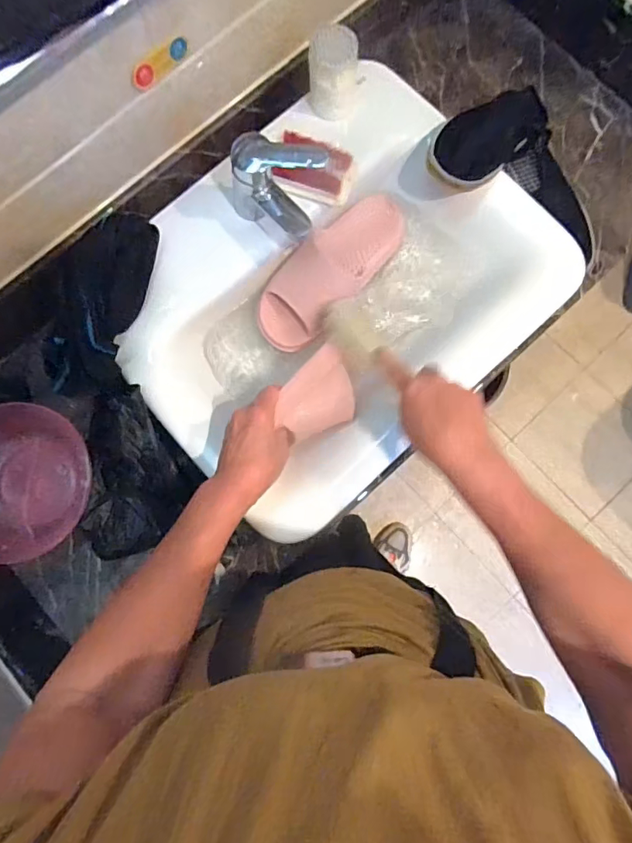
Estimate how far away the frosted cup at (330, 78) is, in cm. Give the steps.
Opposite edges: (333, 23), (333, 120)
Actual size ~ 11.3 cm
Apparent size = 120 - 23 = 97 px
Focal length ~ 480 px
Depth = focal length * actual size / apparent size = 480 * 11.3 / 97 = 55.9 cm
